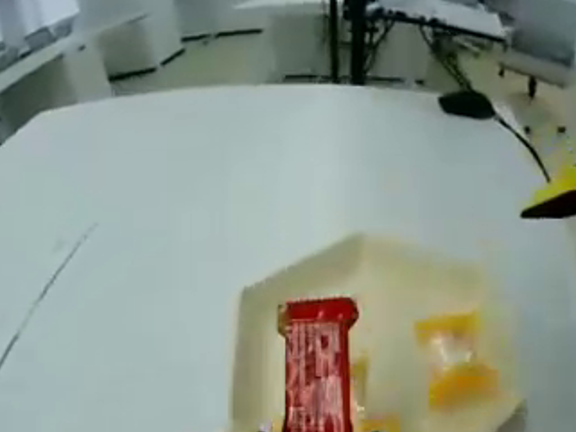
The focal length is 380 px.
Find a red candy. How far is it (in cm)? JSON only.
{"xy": [314, 325], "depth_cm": 16.0}
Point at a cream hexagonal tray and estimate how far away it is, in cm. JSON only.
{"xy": [399, 284], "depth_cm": 32.3}
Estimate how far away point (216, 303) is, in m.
0.329
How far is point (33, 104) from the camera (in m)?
2.197
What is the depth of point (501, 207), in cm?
39.9
